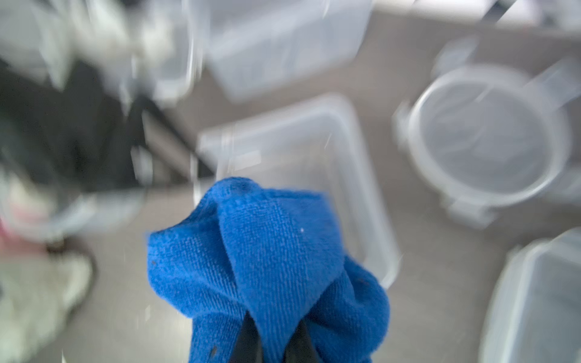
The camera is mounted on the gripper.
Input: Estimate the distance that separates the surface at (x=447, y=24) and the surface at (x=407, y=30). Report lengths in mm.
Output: 49
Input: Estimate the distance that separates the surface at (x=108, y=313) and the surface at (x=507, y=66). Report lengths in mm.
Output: 582
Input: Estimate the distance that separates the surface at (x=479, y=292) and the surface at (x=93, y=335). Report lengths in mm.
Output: 458
